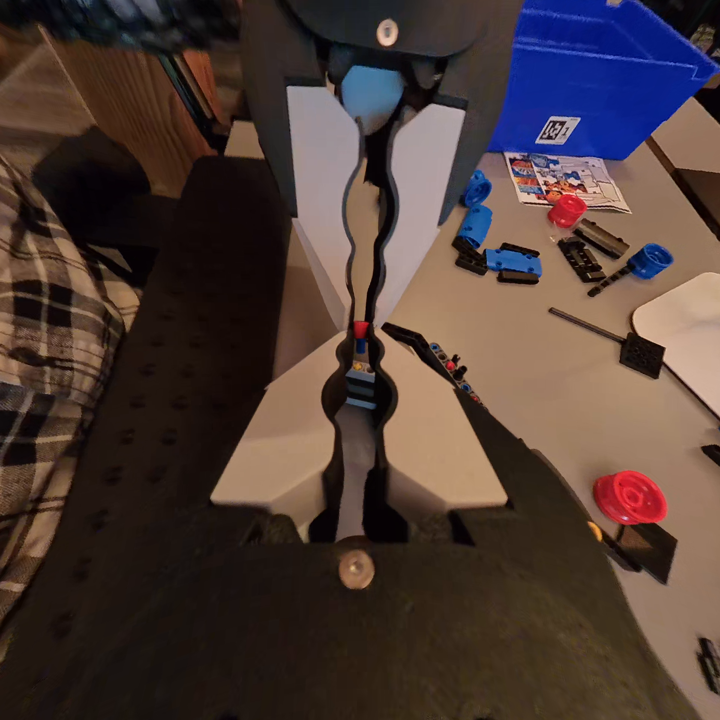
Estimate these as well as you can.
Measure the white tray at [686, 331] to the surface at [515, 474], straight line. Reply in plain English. Looks like 353 mm.
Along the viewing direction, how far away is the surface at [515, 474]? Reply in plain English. Maybe 69 mm.
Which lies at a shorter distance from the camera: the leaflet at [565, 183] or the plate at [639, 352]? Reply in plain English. I'd say the plate.
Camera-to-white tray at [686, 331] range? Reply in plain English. I'd say 286 mm.
